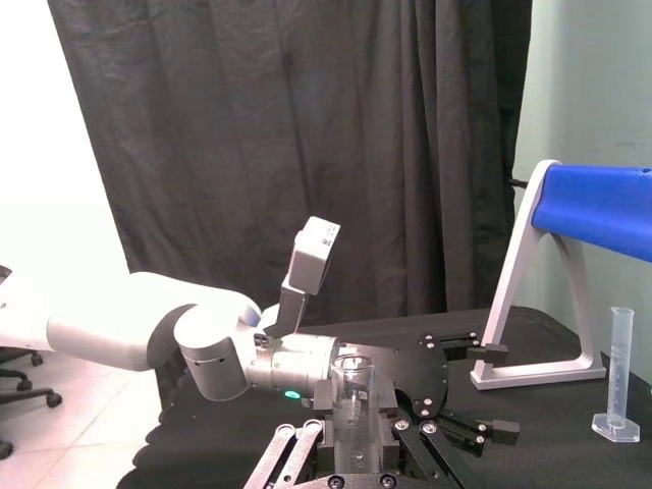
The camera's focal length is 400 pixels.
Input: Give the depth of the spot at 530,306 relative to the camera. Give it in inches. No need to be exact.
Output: 51
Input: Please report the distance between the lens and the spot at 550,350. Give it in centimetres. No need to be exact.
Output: 57
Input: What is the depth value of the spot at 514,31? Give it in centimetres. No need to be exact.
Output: 94
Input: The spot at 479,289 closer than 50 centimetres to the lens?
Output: No
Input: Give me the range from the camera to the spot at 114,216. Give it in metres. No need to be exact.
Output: 1.25
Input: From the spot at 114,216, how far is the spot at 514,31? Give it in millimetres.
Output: 1231
